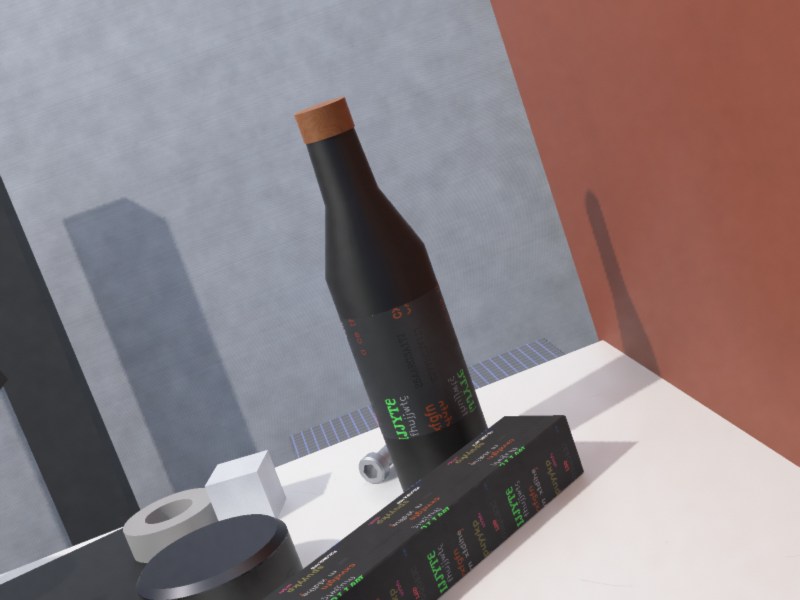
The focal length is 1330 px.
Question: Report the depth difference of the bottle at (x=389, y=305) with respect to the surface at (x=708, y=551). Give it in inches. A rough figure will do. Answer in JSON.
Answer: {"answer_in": 5}

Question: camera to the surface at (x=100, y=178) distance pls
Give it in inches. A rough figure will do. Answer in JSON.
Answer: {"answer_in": 115}

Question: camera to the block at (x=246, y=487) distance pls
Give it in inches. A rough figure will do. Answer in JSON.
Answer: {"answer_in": 32}

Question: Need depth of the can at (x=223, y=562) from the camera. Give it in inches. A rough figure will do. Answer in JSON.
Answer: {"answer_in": 27}

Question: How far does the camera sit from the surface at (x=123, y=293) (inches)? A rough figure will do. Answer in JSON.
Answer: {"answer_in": 117}

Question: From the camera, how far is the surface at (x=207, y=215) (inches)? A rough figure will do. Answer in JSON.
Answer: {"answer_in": 118}

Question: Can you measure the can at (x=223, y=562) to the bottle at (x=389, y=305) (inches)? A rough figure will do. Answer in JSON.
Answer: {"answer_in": 6}

